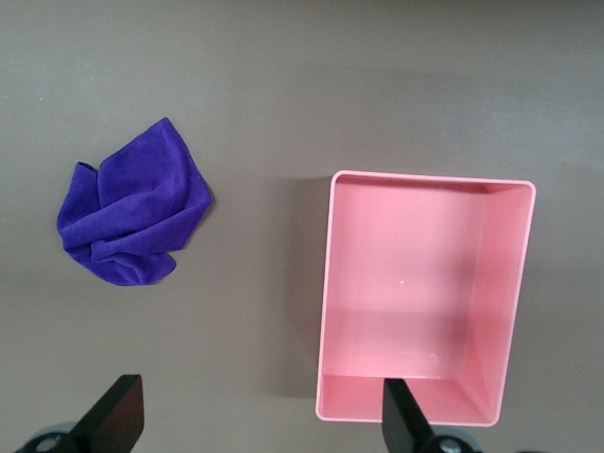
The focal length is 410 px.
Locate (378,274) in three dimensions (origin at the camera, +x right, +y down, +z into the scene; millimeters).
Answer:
(110, 68, 587)

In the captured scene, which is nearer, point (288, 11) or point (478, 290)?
point (288, 11)

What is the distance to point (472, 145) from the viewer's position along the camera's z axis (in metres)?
0.57

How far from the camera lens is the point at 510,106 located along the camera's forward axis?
55.9cm

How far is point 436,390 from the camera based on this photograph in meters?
0.59

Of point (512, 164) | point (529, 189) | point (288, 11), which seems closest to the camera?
point (529, 189)

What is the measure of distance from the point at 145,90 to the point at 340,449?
606 millimetres

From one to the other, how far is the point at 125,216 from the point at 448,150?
0.45 m

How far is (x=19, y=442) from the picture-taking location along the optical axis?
24.44 inches

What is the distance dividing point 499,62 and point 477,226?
0.22 m

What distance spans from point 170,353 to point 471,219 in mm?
482

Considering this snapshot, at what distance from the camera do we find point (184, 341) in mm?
602

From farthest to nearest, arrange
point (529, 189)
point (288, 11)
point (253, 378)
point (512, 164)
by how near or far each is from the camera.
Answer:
point (253, 378) → point (512, 164) → point (288, 11) → point (529, 189)

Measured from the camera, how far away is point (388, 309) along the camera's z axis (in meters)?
0.60

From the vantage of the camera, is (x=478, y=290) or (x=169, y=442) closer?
(x=478, y=290)

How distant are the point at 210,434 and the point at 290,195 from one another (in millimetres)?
394

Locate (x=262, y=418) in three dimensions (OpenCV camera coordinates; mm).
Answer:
(-62, 299, 624)

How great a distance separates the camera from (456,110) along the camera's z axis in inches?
21.98

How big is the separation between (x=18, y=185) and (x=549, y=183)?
74.4 cm

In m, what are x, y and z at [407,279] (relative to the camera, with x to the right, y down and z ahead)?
(0.151, 0.076, 0.590)

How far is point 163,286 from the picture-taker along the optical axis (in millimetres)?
589

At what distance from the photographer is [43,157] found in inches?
21.89

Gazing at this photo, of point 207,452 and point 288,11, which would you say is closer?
point 288,11
